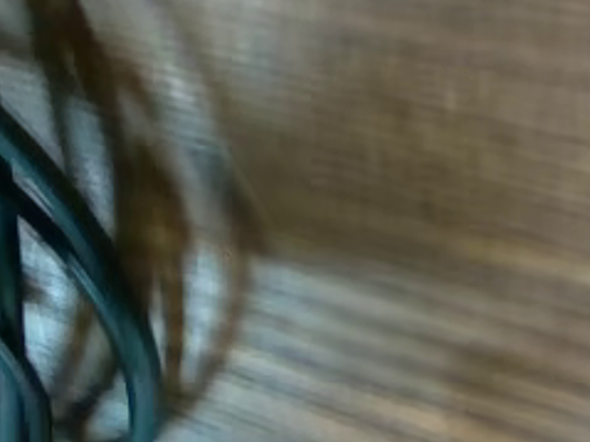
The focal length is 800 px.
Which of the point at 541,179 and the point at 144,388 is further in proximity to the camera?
the point at 144,388

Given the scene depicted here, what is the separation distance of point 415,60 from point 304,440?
0.186 feet

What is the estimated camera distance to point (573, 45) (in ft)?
0.28

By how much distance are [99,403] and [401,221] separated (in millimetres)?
61

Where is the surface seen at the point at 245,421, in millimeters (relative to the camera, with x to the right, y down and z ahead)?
(-8, 29, 119)

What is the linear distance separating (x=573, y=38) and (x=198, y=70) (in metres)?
0.04

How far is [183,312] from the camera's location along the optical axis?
114mm

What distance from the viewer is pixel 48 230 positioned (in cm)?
10.8

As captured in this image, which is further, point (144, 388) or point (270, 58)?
point (144, 388)

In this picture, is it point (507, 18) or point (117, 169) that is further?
point (117, 169)

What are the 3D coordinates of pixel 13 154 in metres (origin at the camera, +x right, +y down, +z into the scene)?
(-0.037, -0.009, 0.102)

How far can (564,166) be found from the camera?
0.09 meters

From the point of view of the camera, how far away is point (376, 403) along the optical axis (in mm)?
110

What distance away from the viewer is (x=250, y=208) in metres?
0.10

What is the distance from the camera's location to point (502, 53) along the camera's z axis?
0.09 m

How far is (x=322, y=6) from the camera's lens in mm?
90

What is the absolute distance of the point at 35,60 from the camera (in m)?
0.10

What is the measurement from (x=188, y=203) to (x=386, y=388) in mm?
35

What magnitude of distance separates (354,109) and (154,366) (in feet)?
0.16

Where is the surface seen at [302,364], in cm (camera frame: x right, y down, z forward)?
(0.1, 1.9, 11.1)

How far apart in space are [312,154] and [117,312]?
0.04 m
